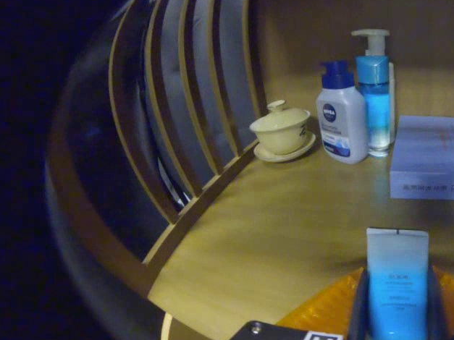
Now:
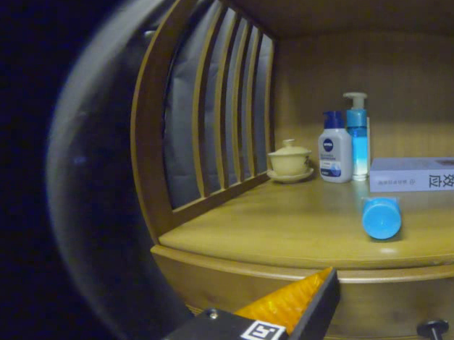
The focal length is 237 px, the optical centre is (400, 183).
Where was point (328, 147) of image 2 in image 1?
[330, 115]
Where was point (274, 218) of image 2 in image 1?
[253, 268]
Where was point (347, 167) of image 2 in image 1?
[359, 142]
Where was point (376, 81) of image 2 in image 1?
[405, 10]
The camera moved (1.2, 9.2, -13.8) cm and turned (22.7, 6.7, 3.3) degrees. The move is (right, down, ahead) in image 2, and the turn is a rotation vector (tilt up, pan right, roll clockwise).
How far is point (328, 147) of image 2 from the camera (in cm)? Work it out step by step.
Same point in image 1: (330, 115)
Lens distortion: too large to triangulate
Depth ≈ 39.2 cm
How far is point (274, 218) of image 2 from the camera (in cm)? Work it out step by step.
Same point in image 1: (253, 268)
Lens distortion: too large to triangulate
Depth ≈ 23.5 cm
